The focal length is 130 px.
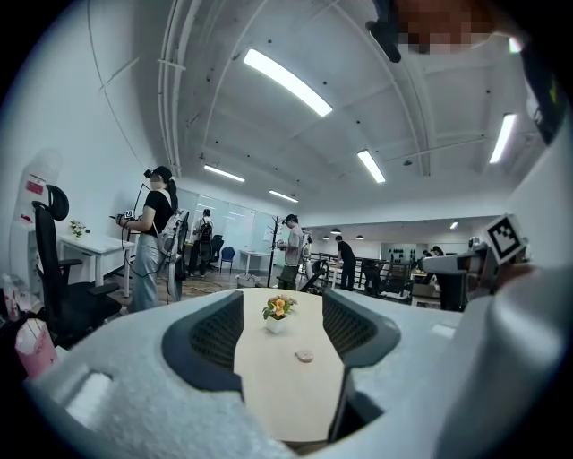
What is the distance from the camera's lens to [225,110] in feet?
7.447

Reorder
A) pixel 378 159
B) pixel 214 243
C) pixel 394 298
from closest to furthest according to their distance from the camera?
pixel 394 298
pixel 378 159
pixel 214 243

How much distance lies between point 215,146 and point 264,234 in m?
3.482

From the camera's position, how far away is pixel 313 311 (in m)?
0.687

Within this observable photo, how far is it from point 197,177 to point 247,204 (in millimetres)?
2000

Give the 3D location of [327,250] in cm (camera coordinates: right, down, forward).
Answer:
(173.2, 102.7, 539.3)

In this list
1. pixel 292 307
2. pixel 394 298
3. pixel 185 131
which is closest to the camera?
pixel 292 307

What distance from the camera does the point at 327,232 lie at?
17.938 ft

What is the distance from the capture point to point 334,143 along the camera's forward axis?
2.910m

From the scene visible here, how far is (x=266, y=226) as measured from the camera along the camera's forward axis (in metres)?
5.367

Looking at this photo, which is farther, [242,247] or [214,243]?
[242,247]

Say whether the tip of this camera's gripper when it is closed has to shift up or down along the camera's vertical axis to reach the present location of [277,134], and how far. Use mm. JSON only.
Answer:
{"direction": "up", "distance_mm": 2278}

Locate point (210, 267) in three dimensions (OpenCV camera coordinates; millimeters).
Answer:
(-2285, 1291, 3766)

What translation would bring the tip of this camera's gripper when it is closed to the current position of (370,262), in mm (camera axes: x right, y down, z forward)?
(1789, 721, 2431)

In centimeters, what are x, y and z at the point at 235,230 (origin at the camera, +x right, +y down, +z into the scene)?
(-172.8, 18.1, 458.8)

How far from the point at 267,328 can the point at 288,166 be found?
4464 millimetres

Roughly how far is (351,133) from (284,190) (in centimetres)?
356.0

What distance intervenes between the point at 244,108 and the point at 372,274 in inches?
172.79

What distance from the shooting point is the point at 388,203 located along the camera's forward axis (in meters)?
3.530

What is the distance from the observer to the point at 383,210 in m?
3.621

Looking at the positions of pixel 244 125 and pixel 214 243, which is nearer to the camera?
pixel 244 125

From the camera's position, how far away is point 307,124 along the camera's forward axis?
8.203 feet

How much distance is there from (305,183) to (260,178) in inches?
70.50

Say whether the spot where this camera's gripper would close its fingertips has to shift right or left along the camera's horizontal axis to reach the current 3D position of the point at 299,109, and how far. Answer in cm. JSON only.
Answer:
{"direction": "right", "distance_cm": 27.2}

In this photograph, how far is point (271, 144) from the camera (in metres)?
3.327

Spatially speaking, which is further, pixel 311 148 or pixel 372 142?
pixel 311 148

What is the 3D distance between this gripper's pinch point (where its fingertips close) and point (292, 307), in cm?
72.6
